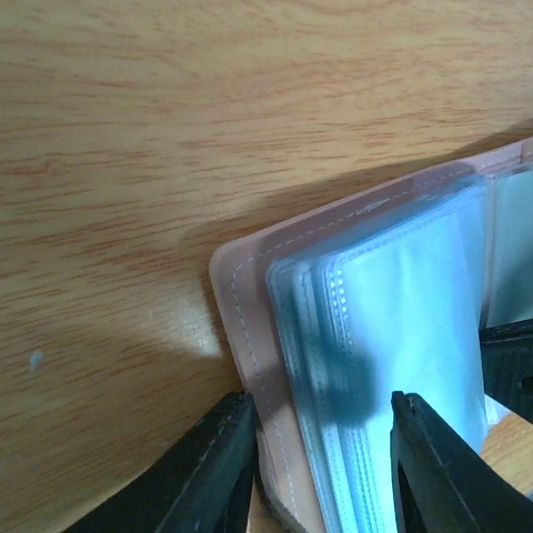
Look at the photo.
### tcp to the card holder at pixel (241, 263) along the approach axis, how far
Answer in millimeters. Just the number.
10

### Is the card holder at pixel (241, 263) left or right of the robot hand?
left

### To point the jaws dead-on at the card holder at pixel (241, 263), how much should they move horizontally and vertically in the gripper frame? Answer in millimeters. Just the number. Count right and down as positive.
(-17, -32)

